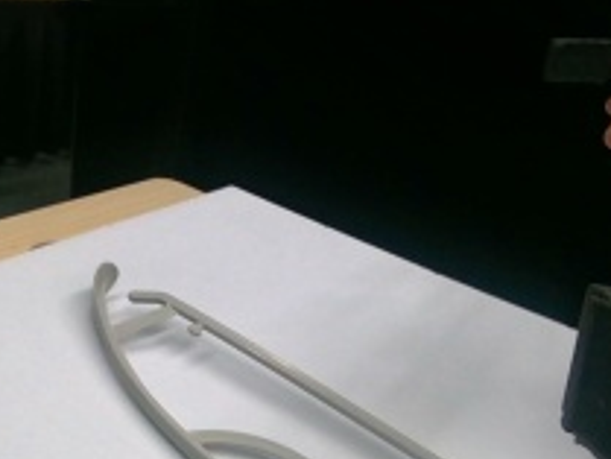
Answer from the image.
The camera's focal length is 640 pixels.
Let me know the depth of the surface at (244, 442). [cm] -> It's about 35.8 cm away.
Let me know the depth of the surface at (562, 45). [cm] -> It's about 40.4 cm away.
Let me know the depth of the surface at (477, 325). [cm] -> It's about 56.2 cm away.
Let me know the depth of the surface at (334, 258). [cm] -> It's about 61.5 cm away.
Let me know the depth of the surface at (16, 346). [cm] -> It's about 38.4 cm away.
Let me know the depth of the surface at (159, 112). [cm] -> It's about 148.4 cm away.
